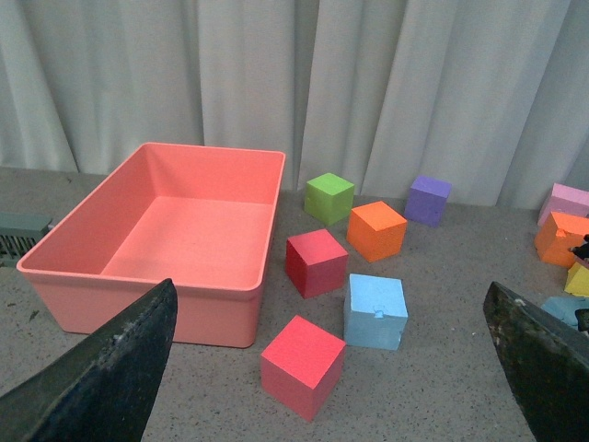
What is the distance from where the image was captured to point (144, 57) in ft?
1.986

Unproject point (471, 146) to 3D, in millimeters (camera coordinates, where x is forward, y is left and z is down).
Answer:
(654, -318, -142)

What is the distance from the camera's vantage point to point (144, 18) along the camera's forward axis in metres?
0.577

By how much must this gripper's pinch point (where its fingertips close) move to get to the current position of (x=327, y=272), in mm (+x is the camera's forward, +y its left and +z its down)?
(369, -32, 40)

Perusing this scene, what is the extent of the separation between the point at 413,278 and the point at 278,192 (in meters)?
0.230

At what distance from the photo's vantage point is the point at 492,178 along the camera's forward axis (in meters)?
0.683

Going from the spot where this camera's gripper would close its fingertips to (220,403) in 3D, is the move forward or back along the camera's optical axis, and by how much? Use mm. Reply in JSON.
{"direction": "forward", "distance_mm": 256}

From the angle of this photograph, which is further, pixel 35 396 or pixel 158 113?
pixel 158 113

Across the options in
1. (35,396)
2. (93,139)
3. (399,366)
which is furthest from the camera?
(93,139)

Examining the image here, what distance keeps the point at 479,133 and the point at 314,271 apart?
0.412 meters

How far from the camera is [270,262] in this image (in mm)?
539

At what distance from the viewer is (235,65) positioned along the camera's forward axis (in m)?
0.612

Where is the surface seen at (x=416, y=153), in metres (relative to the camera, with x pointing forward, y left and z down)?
(0.661, -0.221, -0.132)

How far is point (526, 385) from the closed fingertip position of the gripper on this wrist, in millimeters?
50

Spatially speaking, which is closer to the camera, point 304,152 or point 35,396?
point 35,396

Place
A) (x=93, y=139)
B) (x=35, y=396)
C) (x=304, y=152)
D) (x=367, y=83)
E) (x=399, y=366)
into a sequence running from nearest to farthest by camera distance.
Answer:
(x=35, y=396), (x=399, y=366), (x=367, y=83), (x=304, y=152), (x=93, y=139)

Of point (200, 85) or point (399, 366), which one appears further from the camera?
point (200, 85)

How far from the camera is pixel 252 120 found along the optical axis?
0.662 meters

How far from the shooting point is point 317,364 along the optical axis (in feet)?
1.092

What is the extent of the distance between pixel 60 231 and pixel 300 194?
42.1 cm

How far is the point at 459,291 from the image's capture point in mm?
514

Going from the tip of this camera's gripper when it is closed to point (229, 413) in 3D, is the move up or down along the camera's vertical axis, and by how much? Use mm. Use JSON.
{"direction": "down", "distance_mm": 161}

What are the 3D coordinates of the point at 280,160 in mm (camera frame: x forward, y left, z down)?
(626, 23, -112)

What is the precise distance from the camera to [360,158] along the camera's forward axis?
2.288 ft

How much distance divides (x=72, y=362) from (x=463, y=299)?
517 mm

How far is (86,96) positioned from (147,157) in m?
0.193

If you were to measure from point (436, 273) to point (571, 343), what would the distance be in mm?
499
